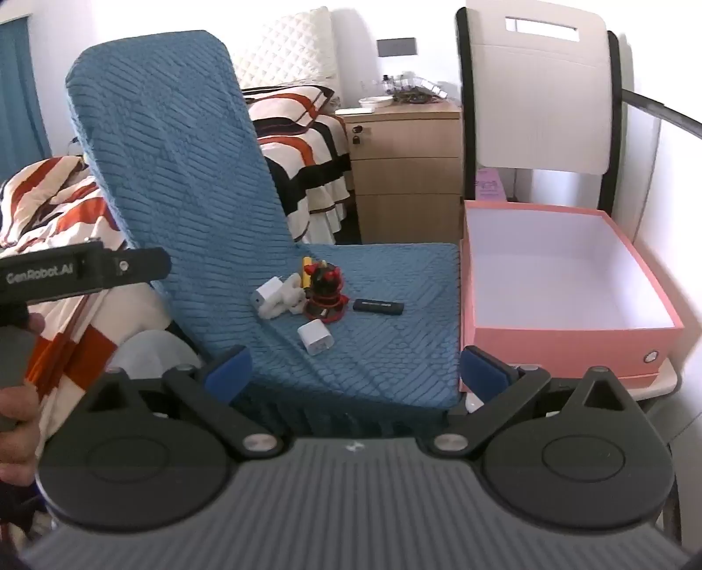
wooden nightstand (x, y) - column 404, row 176
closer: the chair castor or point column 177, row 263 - not visible
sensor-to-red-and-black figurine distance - 53 centimetres
